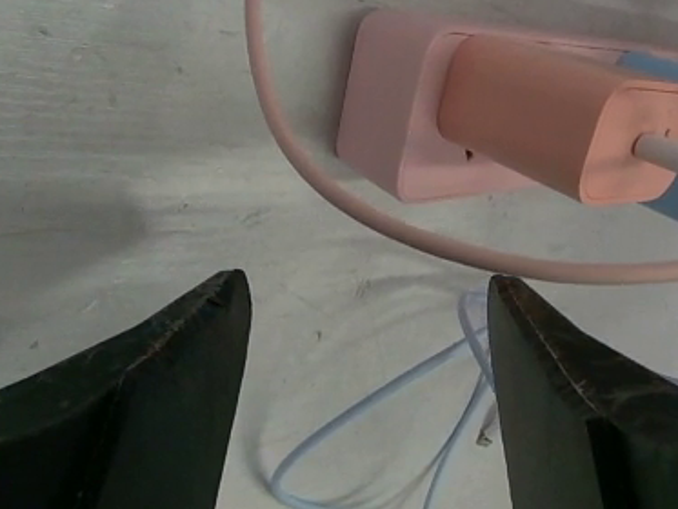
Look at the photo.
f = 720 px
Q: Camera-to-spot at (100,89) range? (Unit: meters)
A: 0.14 meters
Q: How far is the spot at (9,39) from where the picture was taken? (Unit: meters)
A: 0.13 meters
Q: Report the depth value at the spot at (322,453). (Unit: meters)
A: 0.24 meters
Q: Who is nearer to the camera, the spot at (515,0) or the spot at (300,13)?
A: the spot at (300,13)
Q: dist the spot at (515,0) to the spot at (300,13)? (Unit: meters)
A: 0.08 meters
